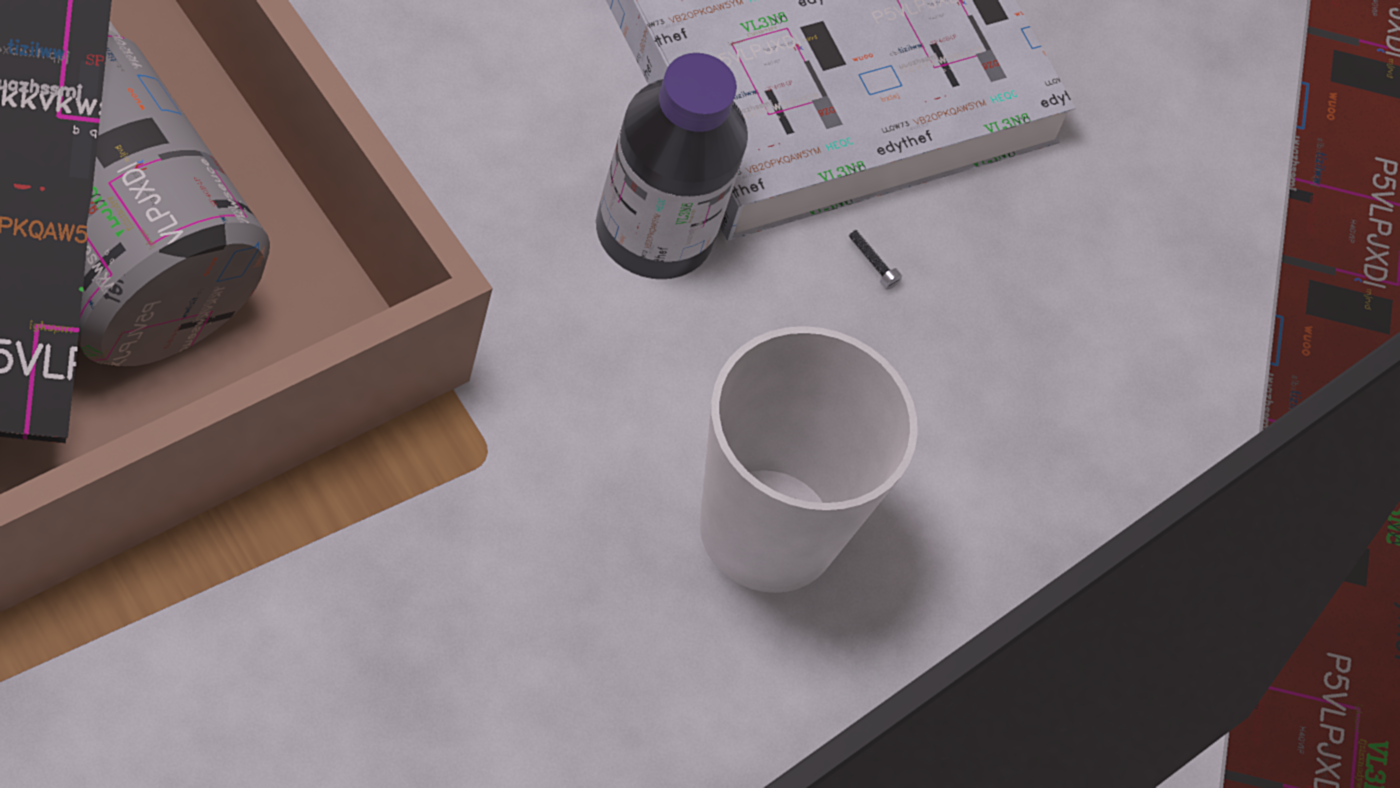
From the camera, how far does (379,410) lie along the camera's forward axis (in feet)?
5.195

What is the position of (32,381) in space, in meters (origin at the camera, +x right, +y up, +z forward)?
(-0.261, 0.005, 1.513)

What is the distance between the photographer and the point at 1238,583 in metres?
1.227

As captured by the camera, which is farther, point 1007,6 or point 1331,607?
point 1331,607

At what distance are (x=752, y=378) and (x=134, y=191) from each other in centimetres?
25.6

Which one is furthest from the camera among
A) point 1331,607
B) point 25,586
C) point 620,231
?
point 1331,607

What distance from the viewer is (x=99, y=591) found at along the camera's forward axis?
5.041ft

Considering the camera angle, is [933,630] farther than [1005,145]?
No

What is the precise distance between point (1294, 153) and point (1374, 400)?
1.606 meters

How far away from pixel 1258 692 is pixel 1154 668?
0.664ft

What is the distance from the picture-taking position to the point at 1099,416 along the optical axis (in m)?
1.661

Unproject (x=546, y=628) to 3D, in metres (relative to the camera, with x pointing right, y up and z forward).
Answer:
(-0.062, -0.095, 1.564)

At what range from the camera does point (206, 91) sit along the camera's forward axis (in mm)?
1659

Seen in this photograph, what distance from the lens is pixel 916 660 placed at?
158.6cm

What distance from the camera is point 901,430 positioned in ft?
5.043

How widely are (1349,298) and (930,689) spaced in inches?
66.01

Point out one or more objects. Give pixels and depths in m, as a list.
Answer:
- bottle (673,170): 1.587 m
- bolt (876,261): 1.672 m

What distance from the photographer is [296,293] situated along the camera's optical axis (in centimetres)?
161.7
